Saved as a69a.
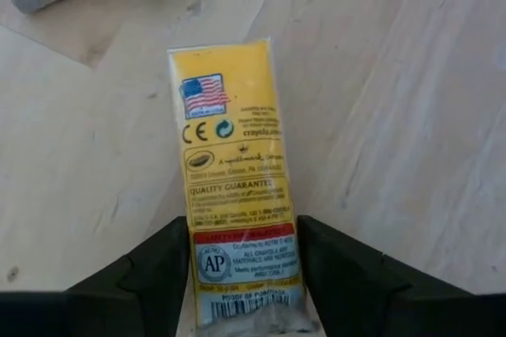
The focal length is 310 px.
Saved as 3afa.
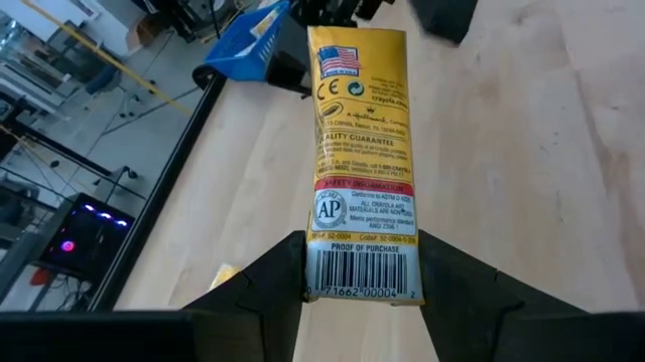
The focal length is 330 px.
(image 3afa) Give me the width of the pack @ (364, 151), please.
Approx. 26 millimetres

